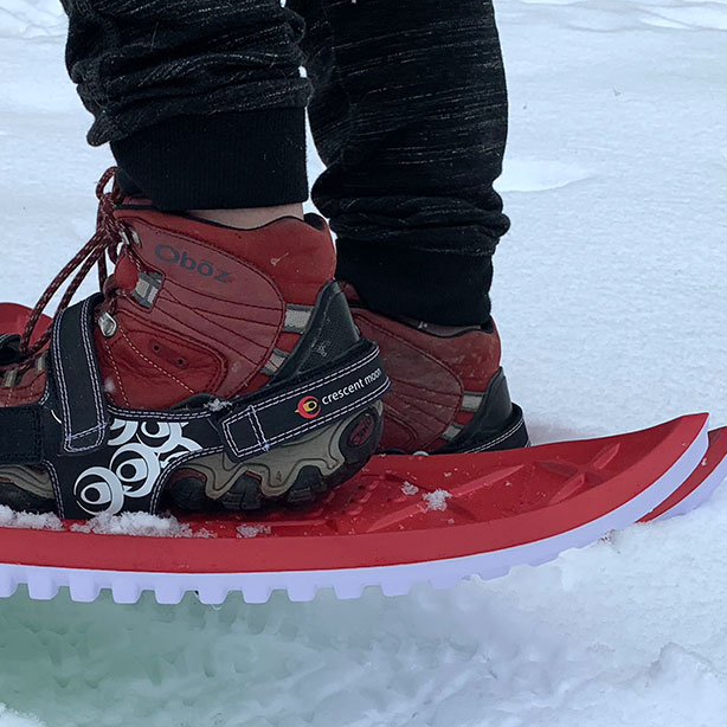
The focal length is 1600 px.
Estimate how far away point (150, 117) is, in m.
0.84
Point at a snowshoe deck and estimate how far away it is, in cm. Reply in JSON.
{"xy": [347, 546], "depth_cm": 87.5}
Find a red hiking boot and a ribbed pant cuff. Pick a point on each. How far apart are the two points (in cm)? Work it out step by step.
Red hiking boot: pixel (152, 379), depth: about 92.6 cm
Ribbed pant cuff: pixel (216, 161), depth: about 86.1 cm
Difference in the image plane: about 12.2 cm
Depth difference = 92.6 - 86.1 = 6.5 cm
Straight-line distance = sqrt(difference in the image plane^2 + depth difference^2) = sqrt(12.2^2 + 6.5^2) = 13.8 cm
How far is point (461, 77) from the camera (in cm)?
99.9
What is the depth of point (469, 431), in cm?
105.4
